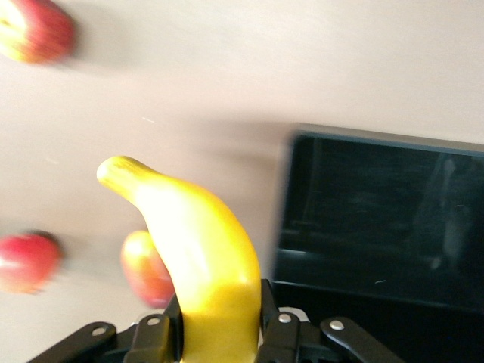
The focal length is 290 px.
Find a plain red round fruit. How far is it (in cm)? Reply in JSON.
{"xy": [29, 256], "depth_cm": 38.0}
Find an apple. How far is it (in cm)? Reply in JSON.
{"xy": [38, 33], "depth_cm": 27.3}
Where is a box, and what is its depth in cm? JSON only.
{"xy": [380, 247], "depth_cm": 37.0}
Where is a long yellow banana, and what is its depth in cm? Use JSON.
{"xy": [206, 249], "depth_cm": 11.9}
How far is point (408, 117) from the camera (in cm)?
31.3
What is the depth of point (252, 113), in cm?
32.9
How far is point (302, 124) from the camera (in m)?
0.327
